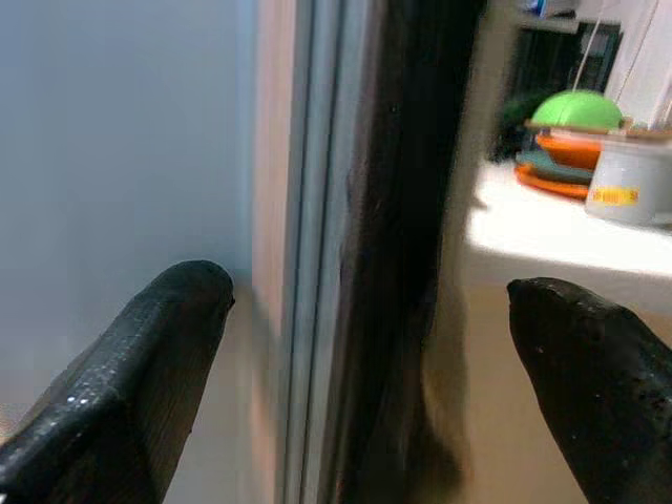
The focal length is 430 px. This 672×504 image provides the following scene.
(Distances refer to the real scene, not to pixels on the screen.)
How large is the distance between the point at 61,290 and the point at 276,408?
0.058 meters

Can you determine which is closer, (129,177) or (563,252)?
(129,177)

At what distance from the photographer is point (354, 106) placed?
0.248 feet

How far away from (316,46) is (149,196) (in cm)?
4.8

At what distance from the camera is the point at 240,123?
0.087 metres

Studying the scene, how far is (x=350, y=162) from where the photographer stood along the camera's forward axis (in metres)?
0.080

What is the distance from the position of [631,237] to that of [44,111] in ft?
1.743

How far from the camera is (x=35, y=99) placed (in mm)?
83

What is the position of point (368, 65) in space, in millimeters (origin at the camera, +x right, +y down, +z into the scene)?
(5, -31, 73)

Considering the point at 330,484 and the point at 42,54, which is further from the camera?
the point at 330,484

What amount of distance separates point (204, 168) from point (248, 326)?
39mm

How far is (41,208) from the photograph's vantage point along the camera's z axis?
0.090 meters

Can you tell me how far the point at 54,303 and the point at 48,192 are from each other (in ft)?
0.086

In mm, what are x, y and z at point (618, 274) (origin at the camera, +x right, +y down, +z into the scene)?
(252, 26, 378)

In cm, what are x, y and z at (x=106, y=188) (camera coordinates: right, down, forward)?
(-4.9, -1.2, 9.0)

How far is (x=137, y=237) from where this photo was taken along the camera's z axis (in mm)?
95

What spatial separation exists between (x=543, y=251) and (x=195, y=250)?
371mm

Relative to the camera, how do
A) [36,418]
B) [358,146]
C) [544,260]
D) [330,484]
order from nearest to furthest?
[36,418] → [358,146] → [330,484] → [544,260]

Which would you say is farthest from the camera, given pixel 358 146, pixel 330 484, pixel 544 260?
pixel 544 260

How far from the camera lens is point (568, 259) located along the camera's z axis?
0.383 metres

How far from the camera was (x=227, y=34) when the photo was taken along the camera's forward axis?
0.268 feet

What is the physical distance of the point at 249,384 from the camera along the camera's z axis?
0.363 ft
